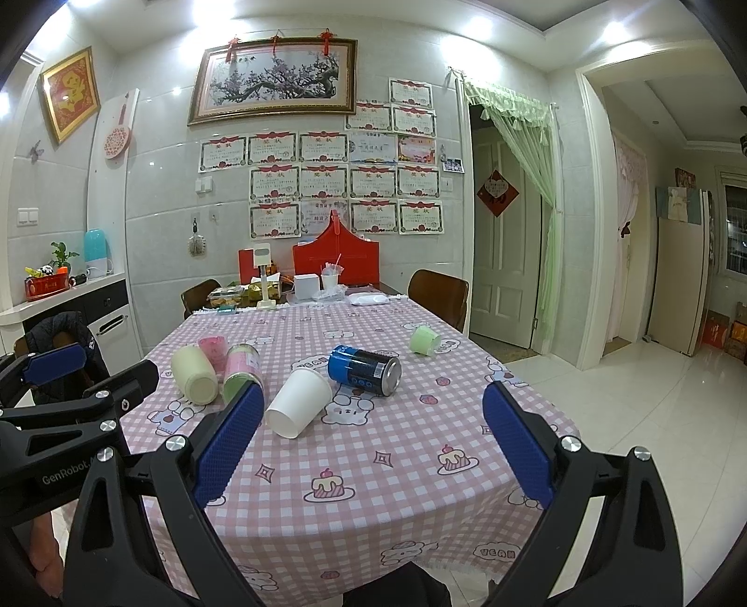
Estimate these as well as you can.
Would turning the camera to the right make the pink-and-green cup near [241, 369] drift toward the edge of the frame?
yes
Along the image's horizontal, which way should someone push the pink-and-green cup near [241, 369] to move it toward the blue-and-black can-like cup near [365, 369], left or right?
right
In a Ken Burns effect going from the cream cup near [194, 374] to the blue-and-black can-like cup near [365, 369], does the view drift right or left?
right
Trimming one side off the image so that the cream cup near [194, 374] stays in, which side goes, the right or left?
right
